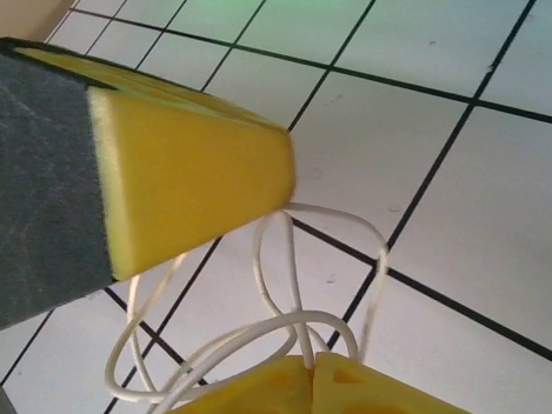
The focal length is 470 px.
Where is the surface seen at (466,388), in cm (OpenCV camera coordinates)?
(7.8, 7.4, 18.4)

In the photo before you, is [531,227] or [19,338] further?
[19,338]

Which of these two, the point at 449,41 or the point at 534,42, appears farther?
the point at 449,41

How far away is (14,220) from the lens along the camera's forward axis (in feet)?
0.291

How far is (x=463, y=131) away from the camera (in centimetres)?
23.4

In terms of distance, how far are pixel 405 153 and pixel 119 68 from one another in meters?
0.168

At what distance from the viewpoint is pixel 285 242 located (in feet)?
0.856

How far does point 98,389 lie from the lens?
28.5 cm

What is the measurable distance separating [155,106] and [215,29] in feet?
1.087

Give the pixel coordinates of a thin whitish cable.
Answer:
(260, 271)

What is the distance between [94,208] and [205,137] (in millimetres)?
23

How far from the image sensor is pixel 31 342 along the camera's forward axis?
13.25 inches

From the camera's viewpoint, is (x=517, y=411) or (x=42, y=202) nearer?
(x=42, y=202)

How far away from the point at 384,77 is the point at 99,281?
23.1cm

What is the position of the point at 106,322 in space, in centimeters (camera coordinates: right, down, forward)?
(-11.0, 7.5, 30.6)

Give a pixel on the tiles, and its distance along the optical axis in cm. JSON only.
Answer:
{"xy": [536, 218], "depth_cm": 19.8}

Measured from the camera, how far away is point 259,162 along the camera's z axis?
0.093 m

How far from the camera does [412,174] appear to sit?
0.782 ft

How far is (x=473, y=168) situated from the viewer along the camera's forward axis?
0.222m
